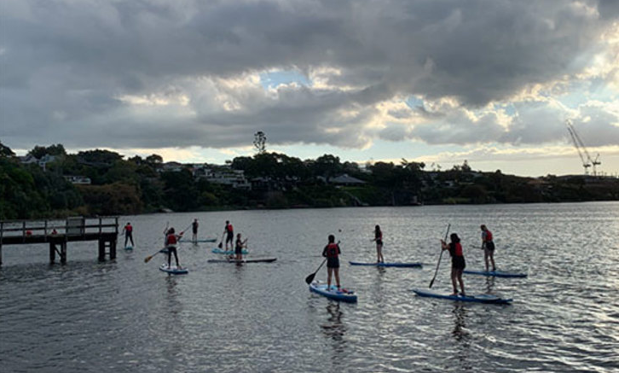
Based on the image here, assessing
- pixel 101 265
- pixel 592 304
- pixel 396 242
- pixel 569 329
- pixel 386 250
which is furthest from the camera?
pixel 396 242

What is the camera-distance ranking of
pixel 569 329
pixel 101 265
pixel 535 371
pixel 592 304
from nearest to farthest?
pixel 535 371 < pixel 569 329 < pixel 592 304 < pixel 101 265

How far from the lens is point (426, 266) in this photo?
34597 mm

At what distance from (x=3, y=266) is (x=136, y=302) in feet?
64.4

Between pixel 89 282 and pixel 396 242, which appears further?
pixel 396 242

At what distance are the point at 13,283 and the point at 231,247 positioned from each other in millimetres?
18117

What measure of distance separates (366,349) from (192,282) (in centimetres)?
1534

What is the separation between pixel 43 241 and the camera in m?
38.2

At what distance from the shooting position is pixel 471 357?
1483 cm

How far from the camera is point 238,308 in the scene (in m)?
21.8

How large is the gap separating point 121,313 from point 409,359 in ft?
39.5

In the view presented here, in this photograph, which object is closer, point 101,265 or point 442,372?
point 442,372

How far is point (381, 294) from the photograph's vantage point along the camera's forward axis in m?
24.4

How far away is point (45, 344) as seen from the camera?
54.2ft

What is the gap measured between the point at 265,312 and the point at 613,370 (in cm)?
1212

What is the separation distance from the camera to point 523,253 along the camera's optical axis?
43.5 meters

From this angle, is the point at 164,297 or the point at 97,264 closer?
the point at 164,297

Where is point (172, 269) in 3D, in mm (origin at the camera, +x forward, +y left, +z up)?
(31972, 8401, -5083)

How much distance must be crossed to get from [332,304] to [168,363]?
29.8 ft

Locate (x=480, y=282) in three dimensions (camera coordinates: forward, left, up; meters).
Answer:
(28.00, -9.19, -5.14)

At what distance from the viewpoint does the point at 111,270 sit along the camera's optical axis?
34347mm

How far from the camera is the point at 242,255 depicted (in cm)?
4103

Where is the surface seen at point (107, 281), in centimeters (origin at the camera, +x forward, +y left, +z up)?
(2930, 1134, -533)
